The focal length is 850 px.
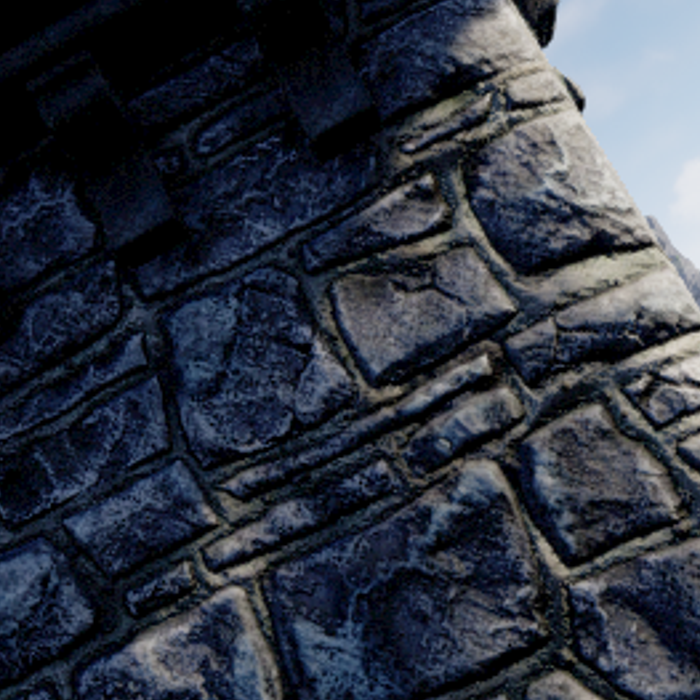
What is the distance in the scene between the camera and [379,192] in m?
3.92

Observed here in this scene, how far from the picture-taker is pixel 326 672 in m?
3.44

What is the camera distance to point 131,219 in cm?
390

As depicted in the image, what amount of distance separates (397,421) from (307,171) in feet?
4.06

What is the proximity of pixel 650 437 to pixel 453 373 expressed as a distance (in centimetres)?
85

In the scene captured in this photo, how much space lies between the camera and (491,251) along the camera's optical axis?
3.77m

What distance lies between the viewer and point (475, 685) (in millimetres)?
3327

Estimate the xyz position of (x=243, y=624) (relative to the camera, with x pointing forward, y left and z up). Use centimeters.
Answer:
(355, 46, -119)

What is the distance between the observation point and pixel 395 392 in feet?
12.1

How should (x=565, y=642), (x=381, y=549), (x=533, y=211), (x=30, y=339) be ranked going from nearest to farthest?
1. (x=565, y=642)
2. (x=381, y=549)
3. (x=533, y=211)
4. (x=30, y=339)

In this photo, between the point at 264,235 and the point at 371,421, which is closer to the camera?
the point at 371,421

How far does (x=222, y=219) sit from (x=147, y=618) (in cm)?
184

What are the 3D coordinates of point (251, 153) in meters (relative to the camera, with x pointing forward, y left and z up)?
(4.08, 0.46, 0.89)

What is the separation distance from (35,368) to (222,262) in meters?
1.01

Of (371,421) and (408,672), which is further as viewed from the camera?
(371,421)

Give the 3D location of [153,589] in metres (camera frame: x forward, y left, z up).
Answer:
(3.65, 0.87, -1.07)

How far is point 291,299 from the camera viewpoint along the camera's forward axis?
152 inches

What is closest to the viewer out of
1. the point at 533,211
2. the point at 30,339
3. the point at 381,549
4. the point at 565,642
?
the point at 565,642

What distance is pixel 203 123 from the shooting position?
4.16 meters

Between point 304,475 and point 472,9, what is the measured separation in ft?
7.43

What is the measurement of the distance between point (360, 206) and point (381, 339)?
2.04ft

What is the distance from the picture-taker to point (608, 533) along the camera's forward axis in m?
3.39

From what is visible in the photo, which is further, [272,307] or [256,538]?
[272,307]
